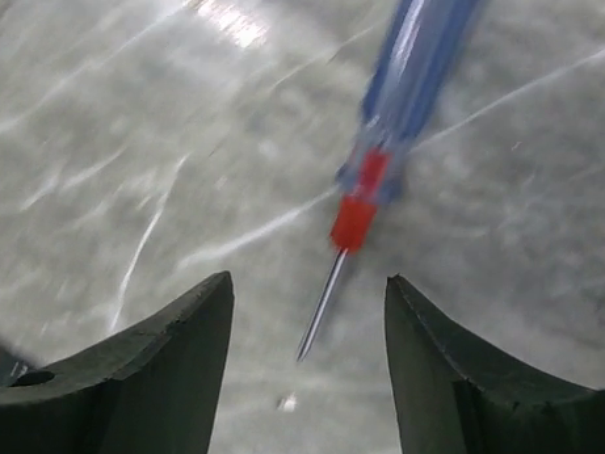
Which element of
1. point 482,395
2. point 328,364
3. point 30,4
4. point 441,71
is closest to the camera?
point 482,395

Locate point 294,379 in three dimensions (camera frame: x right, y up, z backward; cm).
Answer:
(-0.3, -6.8, -22.9)

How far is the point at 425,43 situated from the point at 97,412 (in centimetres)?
13.1

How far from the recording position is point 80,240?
217 millimetres

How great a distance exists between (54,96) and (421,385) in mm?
166

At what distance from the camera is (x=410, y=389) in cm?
10.2

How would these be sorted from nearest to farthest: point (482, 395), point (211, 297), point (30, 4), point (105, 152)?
point (482, 395)
point (211, 297)
point (30, 4)
point (105, 152)

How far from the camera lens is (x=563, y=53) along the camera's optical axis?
14.6 cm

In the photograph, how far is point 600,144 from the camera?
0.15 metres

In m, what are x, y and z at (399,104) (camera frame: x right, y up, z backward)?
(0.031, 0.039, -0.161)

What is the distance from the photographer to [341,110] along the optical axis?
0.17 m

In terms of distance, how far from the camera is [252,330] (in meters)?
0.22

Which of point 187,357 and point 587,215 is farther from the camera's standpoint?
point 587,215

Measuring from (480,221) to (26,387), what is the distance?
0.14 m

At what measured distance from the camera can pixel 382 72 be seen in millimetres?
159

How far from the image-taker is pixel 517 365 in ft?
0.27

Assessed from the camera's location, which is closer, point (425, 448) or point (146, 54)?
point (425, 448)

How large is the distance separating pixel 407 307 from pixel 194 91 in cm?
10.7

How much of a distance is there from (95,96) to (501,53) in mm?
137

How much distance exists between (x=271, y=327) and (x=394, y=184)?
0.274 ft

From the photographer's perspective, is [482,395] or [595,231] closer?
[482,395]

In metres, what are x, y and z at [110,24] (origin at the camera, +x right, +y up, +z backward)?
(-0.063, 0.067, -0.171)

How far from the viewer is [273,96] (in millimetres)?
170
